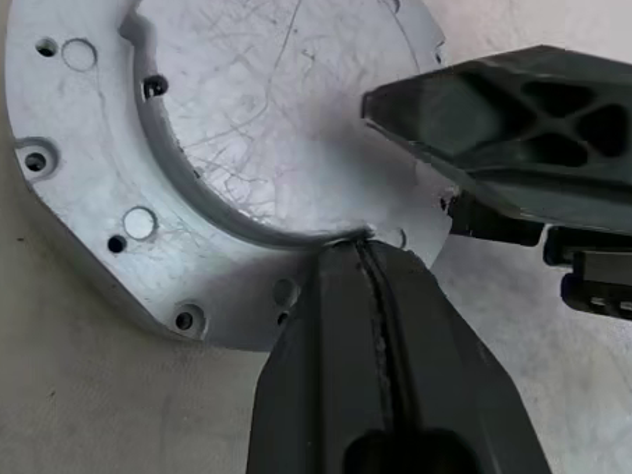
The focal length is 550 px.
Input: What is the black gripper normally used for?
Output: Grasping and holding objects
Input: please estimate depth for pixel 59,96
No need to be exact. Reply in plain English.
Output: About 8 centimeters.
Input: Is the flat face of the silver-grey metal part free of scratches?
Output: No
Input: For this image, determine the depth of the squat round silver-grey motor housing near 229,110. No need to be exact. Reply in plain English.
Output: I'd say 9 centimeters.
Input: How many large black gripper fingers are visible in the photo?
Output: Two
